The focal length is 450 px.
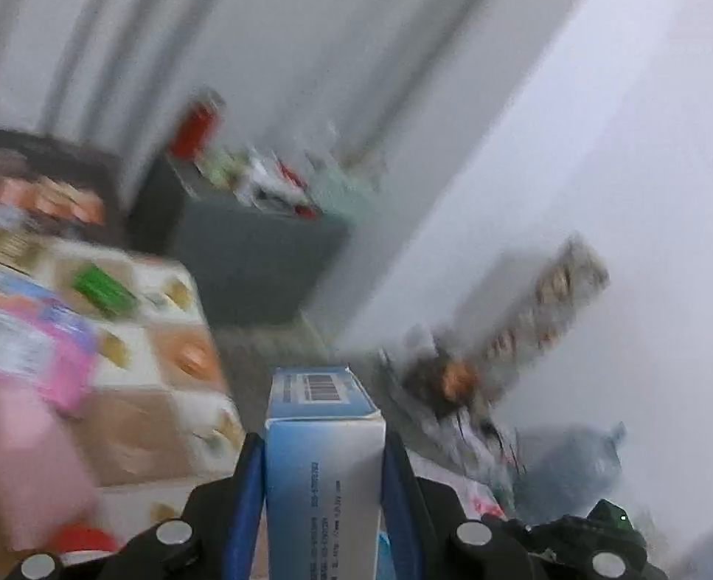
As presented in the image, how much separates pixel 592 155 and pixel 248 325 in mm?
1420

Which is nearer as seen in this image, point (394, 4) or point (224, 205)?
point (224, 205)

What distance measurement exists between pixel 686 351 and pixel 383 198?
1.18 m

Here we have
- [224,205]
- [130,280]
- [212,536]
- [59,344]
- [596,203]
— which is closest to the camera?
[212,536]

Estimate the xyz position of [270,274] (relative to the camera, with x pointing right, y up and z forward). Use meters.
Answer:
(-0.241, 0.047, 1.273)

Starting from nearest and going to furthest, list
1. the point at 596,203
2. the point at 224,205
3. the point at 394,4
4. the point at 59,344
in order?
1. the point at 59,344
2. the point at 224,205
3. the point at 394,4
4. the point at 596,203

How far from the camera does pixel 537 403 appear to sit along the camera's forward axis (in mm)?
1592

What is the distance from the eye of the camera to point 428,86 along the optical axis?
1.38 m

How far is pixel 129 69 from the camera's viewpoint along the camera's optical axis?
0.88m

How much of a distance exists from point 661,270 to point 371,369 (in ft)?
3.72

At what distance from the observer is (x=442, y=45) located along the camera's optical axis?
1350 mm

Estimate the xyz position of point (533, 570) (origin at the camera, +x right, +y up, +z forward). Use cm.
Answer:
(3.2, -4.6, 6.2)

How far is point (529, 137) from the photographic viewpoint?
135.1 cm

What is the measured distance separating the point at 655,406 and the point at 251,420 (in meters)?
1.35

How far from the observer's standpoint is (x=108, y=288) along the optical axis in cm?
44.5

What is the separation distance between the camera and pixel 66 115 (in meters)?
0.81

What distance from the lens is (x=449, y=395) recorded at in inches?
54.58

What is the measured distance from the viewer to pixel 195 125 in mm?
1087

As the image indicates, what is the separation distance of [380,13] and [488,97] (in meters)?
0.41

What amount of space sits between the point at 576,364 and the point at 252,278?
1174 millimetres

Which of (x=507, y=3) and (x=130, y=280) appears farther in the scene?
(x=507, y=3)

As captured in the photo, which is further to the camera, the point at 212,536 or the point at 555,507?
the point at 555,507

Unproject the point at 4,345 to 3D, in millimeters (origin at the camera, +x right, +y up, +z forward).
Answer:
(-284, -38, 284)
